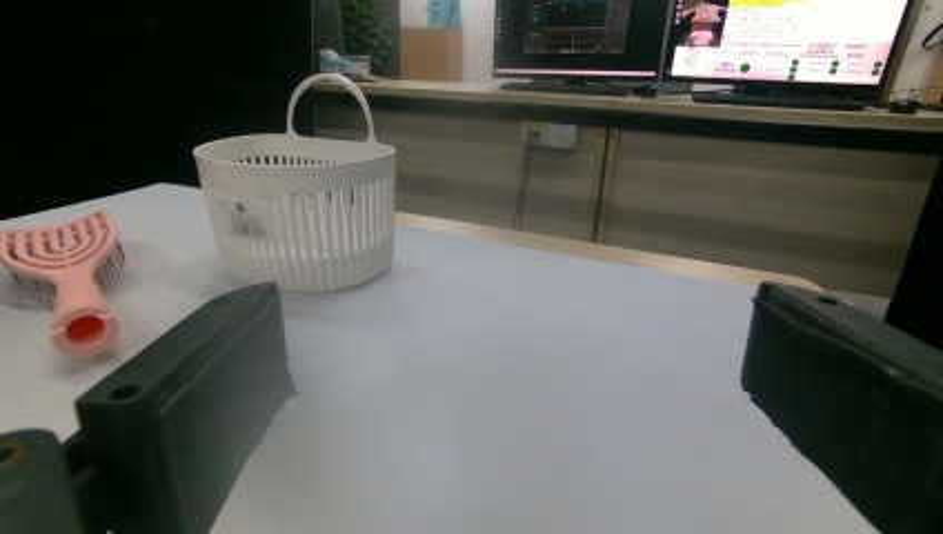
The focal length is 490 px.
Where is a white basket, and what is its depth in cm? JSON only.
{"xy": [299, 192], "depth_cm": 33.4}
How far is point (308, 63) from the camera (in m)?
1.371
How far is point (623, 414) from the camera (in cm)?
25.4
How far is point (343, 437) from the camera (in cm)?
23.6
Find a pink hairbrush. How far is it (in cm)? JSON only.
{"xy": [63, 261], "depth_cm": 34.9}
